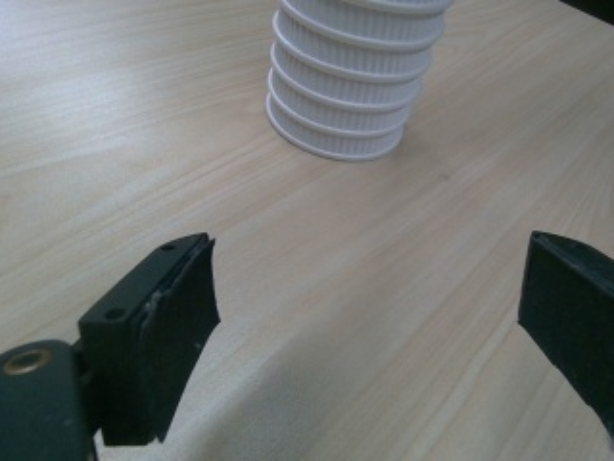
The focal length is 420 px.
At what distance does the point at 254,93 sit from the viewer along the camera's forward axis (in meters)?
0.24

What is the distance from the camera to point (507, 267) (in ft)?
0.61

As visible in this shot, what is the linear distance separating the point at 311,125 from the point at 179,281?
0.14 m

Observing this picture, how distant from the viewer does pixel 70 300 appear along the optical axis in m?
0.14

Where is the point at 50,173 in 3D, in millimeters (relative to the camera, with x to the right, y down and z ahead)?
(-108, -24, 180)

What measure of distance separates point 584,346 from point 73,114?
22.4cm

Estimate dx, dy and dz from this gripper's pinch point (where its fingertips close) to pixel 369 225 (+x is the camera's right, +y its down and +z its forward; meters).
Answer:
(0.013, -0.010, 0.076)

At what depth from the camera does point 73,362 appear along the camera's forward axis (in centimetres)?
6.5

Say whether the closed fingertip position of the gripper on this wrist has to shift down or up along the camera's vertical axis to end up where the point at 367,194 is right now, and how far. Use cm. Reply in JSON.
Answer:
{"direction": "up", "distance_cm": 2.5}

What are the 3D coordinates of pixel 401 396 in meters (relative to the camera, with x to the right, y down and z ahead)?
(0.033, 0.057, 0.140)

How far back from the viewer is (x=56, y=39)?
0.24 meters

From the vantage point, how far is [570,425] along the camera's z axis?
5.58 inches

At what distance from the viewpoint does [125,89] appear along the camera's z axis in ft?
0.74

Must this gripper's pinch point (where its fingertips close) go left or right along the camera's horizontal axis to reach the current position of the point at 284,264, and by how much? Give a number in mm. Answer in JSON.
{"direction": "left", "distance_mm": 24}

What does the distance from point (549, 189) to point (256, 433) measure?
202 mm

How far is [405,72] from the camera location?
0.19 metres

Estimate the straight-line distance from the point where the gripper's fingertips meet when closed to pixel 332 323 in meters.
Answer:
0.05

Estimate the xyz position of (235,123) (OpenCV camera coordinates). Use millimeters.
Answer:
(-37, -56, 221)

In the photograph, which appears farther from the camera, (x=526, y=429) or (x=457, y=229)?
(x=457, y=229)

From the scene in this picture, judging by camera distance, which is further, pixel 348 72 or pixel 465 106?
pixel 465 106

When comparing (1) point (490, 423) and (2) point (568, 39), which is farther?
(2) point (568, 39)

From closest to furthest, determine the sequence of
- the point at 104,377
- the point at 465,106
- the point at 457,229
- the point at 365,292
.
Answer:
the point at 104,377
the point at 365,292
the point at 457,229
the point at 465,106

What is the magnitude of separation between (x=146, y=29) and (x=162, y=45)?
0.81 inches

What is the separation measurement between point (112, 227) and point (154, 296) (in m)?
0.11

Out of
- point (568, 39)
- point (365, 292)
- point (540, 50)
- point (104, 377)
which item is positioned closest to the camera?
point (104, 377)

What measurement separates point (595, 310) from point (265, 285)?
11.3 centimetres

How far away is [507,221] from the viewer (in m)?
0.20
